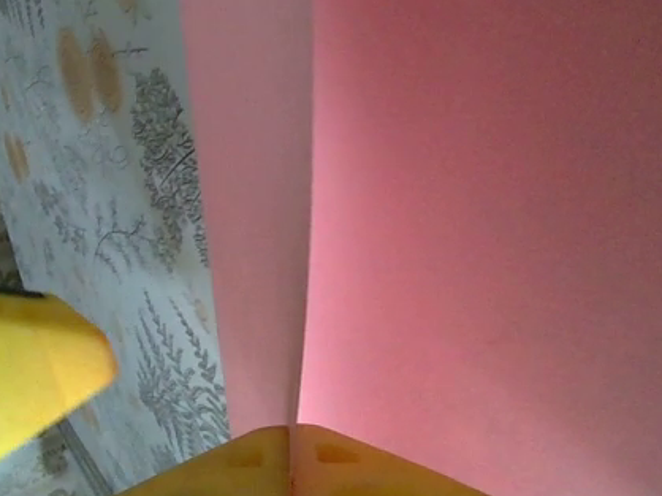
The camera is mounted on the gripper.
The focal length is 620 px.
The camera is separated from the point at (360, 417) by 0.14 meters.
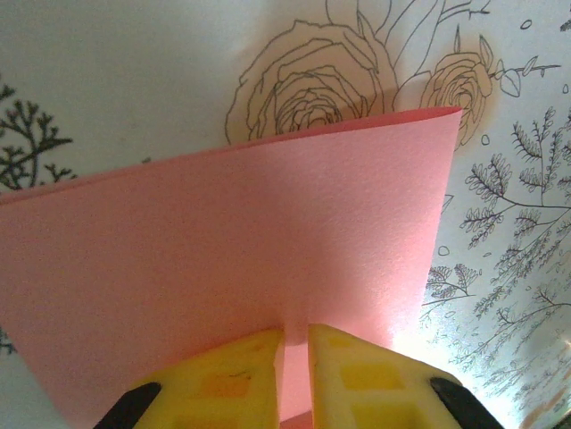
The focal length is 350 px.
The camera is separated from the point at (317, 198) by 0.08 meters.
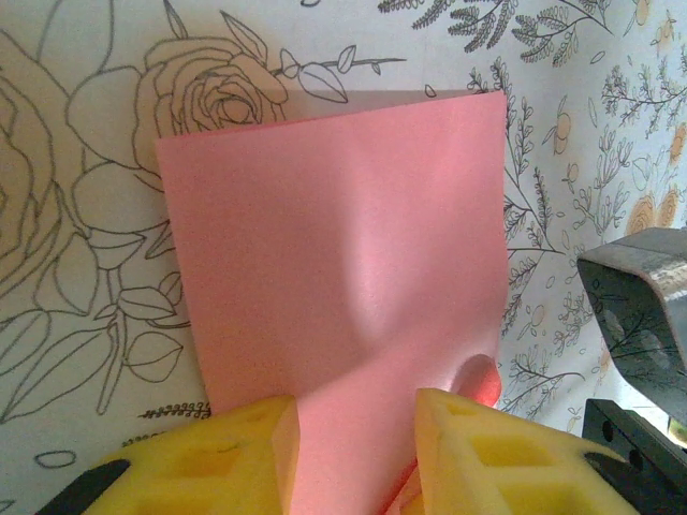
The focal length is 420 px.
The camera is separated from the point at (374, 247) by 0.10 meters.
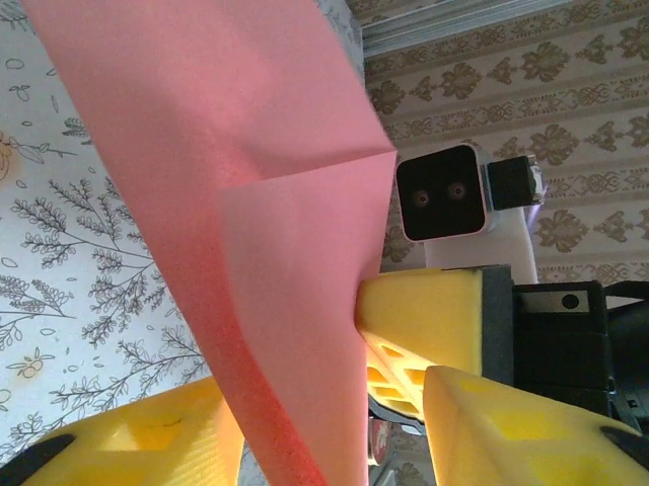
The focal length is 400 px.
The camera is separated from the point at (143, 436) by 0.07 meters.
